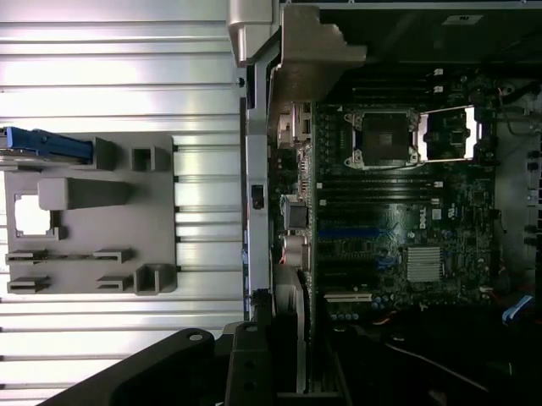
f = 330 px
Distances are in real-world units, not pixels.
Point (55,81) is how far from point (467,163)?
53.9 centimetres
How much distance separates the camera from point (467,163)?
41.8 centimetres
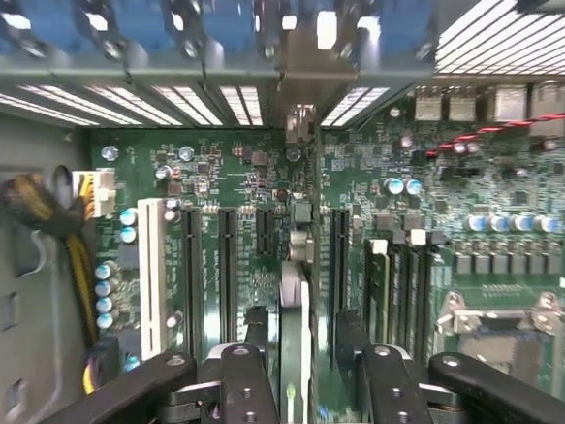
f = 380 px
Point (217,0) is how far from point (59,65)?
4.8 centimetres
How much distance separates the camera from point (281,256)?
21.3 centimetres
